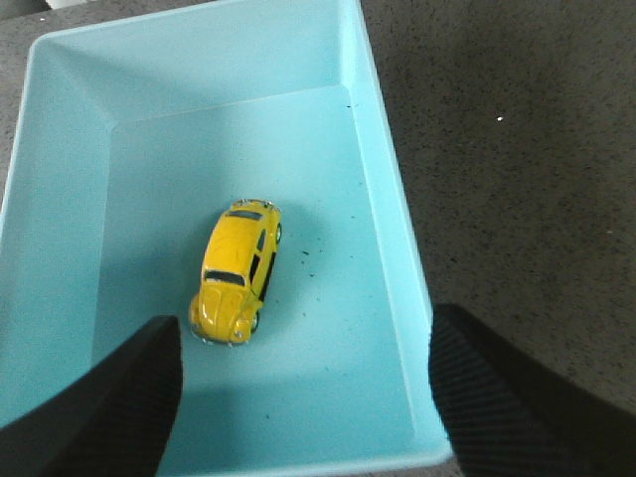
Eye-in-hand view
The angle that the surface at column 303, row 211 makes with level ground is 1°.
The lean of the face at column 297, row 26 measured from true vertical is 3°.
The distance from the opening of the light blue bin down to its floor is 4.1 inches.
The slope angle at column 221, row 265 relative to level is 4°.
